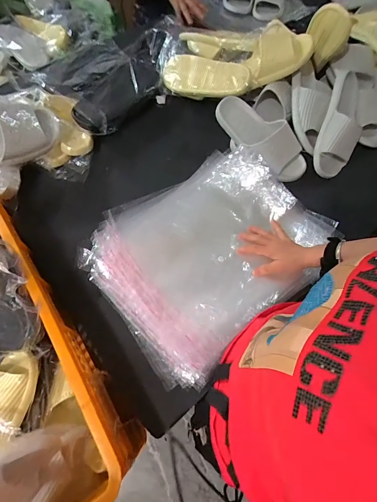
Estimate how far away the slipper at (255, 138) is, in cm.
71.8
